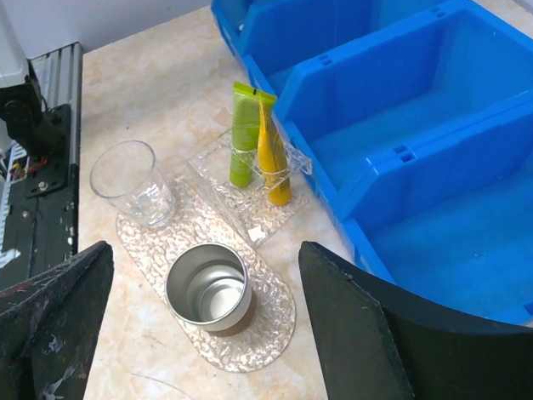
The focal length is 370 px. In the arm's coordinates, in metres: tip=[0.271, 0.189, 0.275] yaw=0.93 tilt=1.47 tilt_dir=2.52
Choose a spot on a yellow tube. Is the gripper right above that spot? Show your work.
Yellow tube: pixel (271, 151)
Spot straight below the gripper: (272, 366)
Gap right in the image ≈ 0.025 m
Gap up in the image ≈ 0.179 m
Image right, in the arm's axes = (cos(yaw), sin(yaw)) = (cos(0.93), sin(0.93)) = (0.598, 0.802)
Image up, in the arm's axes = (-sin(yaw), cos(yaw)) = (-0.802, 0.598)
Move = gap right × image right + gap up × image up = 0.025 × (0.598, 0.802) + 0.179 × (-0.802, 0.598) = (-0.129, 0.127) m
Target = tip + move = (0.271, 0.189) + (-0.129, 0.127) = (0.142, 0.316) m
Length of the move = √((-0.129)² + 0.127²) = 0.181 m
Lined up (within 0.02 m)? 0.181 ≥ 0.02, so no
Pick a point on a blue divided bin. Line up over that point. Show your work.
Blue divided bin: pixel (462, 219)
Spot straight below the gripper: (272, 366)
Gap right in the image ≈ 0.213 m
Gap up in the image ≈ 0.131 m
Image right, in the arm's axes = (cos(yaw), sin(yaw)) = (cos(0.93), sin(0.93)) = (0.598, 0.802)
Image up, in the arm's axes = (-sin(yaw), cos(yaw)) = (-0.802, 0.598)
Move = gap right × image right + gap up × image up = 0.213 × (0.598, 0.802) + 0.131 × (-0.802, 0.598) = (0.022, 0.249) m
Target = tip + move = (0.271, 0.189) + (0.022, 0.249) = (0.293, 0.438) m
Length of the move = √(0.022² + 0.249²) = 0.250 m
Lined up to begin with (within 0.02 m)? 0.250 ≥ 0.02, so no
